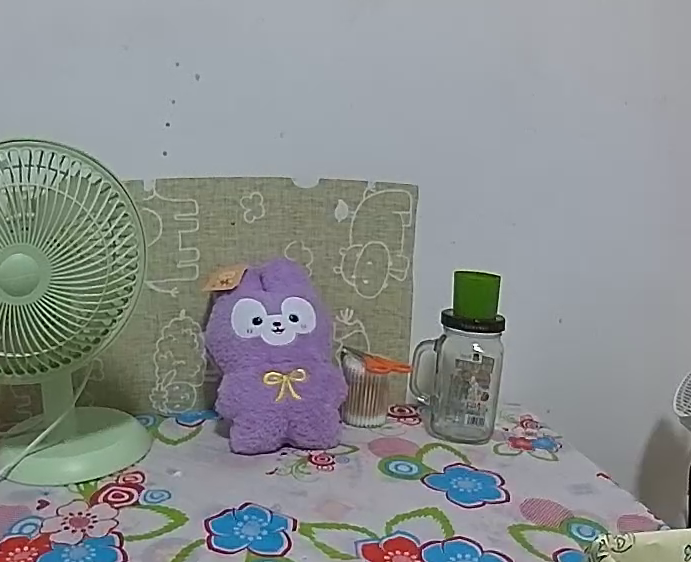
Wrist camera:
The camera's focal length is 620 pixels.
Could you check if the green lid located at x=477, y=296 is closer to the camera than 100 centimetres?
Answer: Yes.
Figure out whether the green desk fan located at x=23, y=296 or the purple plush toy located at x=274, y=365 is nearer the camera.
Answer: The green desk fan is nearer the lens.
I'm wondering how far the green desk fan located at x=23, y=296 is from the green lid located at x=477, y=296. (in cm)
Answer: Straight line: 44.6 centimetres.
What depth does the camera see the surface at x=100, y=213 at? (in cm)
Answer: Close to 48.2 centimetres.
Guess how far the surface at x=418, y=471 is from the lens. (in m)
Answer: Roughly 0.585 metres.
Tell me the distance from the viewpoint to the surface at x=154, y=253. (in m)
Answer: 0.698 metres from the camera.
